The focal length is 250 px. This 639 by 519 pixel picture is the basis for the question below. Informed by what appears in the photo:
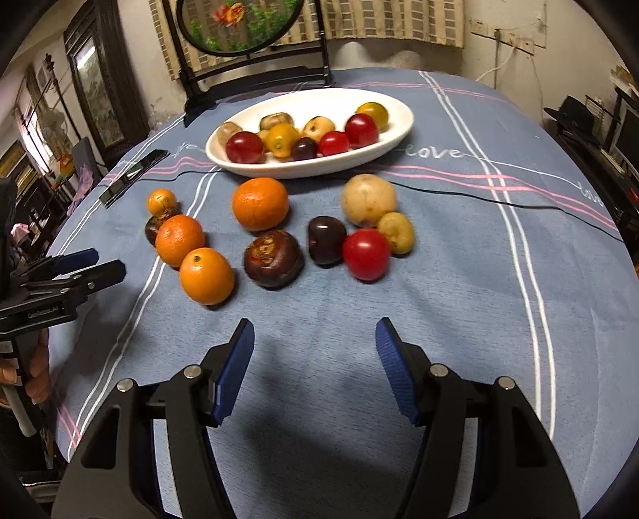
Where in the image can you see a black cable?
(519, 206)

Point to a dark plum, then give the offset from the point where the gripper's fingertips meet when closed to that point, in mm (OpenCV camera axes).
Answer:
[326,240], offset (5, -49, 26)

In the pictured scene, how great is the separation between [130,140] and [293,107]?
1467 millimetres

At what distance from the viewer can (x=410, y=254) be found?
160 millimetres

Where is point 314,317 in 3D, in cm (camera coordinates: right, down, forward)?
(-0.1, 3.4, 14.5)

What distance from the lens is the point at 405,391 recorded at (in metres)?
0.073

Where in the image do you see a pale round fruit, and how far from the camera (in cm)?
(368,199), 16.1 cm

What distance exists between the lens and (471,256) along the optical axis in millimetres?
150

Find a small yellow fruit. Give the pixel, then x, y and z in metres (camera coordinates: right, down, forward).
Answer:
[396,232], at (0.051, -0.018, 0.151)

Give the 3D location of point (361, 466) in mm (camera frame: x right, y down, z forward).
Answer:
(22, 102, 88)

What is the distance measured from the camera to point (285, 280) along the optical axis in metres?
0.157

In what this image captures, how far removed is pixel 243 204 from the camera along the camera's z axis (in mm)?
174

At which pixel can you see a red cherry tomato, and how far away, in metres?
[366, 254], 0.141 metres

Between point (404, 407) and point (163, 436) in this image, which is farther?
point (163, 436)

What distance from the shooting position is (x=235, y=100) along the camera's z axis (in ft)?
1.602

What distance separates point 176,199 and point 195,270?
16.2 cm

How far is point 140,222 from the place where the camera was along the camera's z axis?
0.243 m

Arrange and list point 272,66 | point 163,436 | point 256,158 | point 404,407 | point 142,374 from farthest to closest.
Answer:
1. point 272,66
2. point 256,158
3. point 142,374
4. point 163,436
5. point 404,407

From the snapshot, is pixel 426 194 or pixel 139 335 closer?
pixel 139 335

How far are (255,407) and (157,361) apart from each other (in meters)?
0.083

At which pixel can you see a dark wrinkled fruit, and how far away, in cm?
(154, 228), 19.6 cm

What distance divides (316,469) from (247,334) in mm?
80

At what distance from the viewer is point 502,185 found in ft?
0.584
